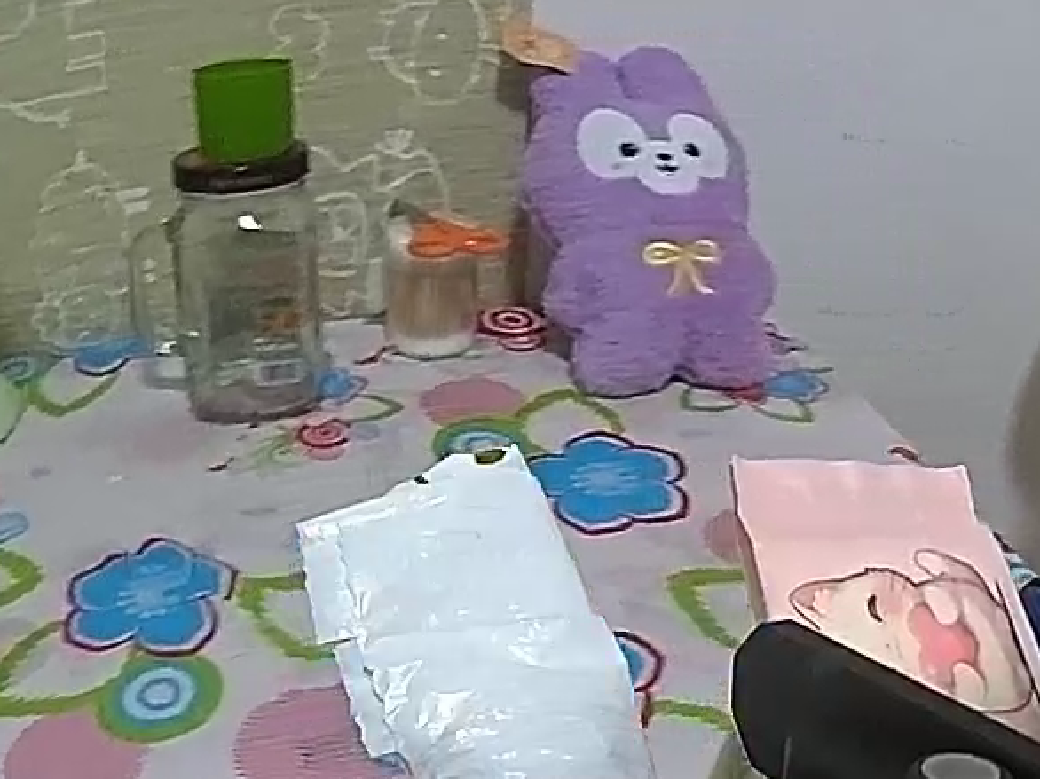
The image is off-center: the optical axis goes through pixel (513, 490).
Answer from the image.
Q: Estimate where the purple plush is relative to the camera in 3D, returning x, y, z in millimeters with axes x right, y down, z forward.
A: (58, -213, 599)
